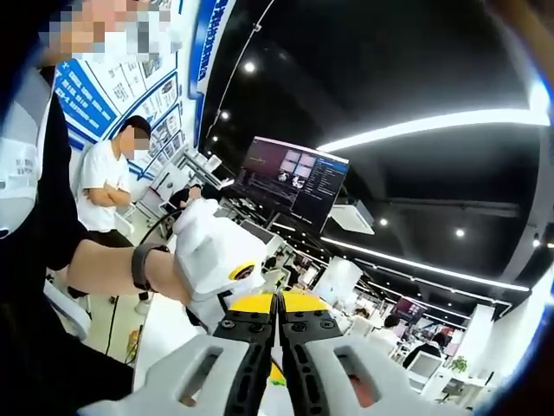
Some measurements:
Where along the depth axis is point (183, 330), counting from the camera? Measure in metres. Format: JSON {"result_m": 0.35}
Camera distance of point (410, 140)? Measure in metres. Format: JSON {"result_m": 1.72}
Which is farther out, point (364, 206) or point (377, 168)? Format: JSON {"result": "point (364, 206)"}
